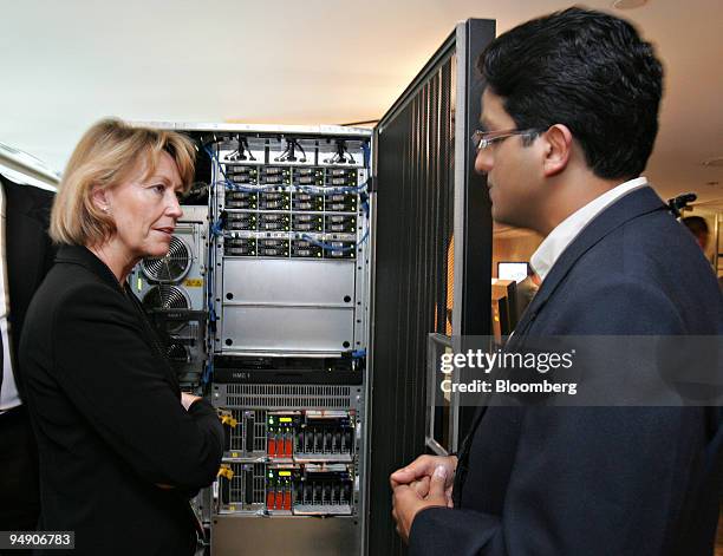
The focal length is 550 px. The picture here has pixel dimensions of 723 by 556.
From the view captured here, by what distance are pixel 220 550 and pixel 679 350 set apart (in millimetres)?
2193

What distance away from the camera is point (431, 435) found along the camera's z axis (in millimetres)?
1346

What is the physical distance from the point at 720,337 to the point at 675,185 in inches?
361

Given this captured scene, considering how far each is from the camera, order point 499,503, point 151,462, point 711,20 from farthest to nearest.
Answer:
point 711,20
point 151,462
point 499,503

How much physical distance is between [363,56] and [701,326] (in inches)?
158

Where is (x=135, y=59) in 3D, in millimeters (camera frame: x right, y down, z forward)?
(-1794, -1733, 4395)

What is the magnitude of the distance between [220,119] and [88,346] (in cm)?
561

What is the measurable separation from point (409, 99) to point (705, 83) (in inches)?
152

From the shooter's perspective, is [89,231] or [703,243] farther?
[703,243]

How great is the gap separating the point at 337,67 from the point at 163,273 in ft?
9.37

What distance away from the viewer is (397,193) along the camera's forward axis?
1.85m

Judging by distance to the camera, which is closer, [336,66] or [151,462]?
[151,462]

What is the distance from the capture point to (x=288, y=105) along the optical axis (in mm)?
5598

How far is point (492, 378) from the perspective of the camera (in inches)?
36.7

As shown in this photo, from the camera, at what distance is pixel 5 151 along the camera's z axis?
7.29 ft

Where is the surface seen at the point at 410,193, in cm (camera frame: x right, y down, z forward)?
(15, -26, 167)

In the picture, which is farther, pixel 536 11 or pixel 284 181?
pixel 536 11

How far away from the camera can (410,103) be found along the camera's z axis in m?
1.68

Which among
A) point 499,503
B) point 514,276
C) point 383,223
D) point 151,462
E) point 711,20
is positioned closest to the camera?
point 499,503

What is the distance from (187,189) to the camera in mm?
1517

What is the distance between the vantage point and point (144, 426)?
1074 millimetres

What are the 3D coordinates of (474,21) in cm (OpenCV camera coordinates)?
(23, -53, 114)

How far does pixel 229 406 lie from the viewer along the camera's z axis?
235cm
